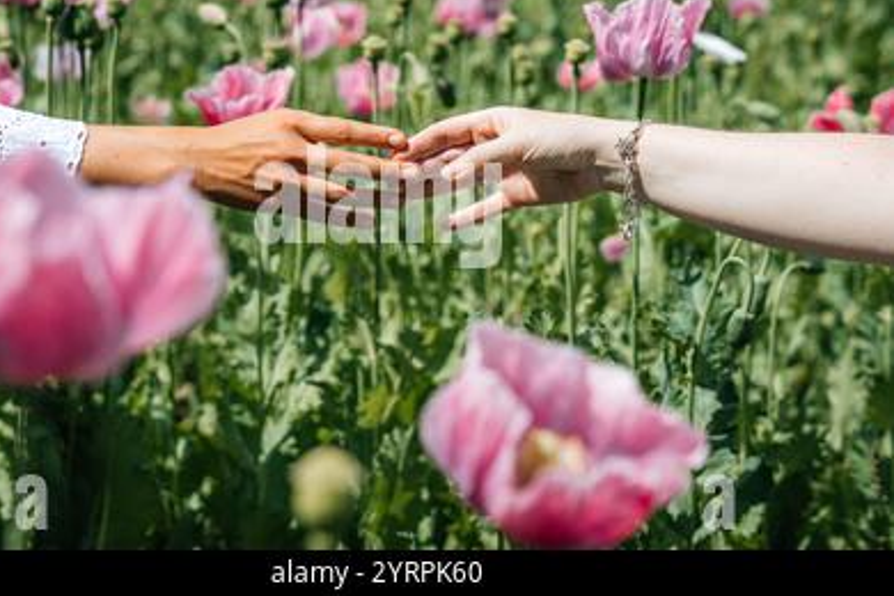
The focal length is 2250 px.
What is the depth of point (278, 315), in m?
1.743
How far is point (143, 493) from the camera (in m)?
1.373
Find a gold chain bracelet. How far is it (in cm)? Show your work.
Pixel: (631, 179)
Edge pixels: (629, 239), (640, 122)
Span in the image = √((640 − 629)² + (239 − 122)²) = 118 px
True span ≈ 7.2 cm
Distance from the camera = focal length × true span ÷ span in the image = 2250 × 7.2 ÷ 118 = 137.3 cm
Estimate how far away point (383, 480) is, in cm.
151.8
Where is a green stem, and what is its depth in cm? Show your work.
Pixel: (636, 248)
Edge pixels: (638, 377), (642, 79)
Span in the image = √((642 − 638)² + (377 − 79)²) = 298 px
True span ≈ 20.1 cm
Distance from the camera = focal length × true span ÷ span in the image = 2250 × 20.1 ÷ 298 = 151.8 cm
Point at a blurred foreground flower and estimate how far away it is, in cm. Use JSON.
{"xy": [65, 267], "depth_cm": 82.4}
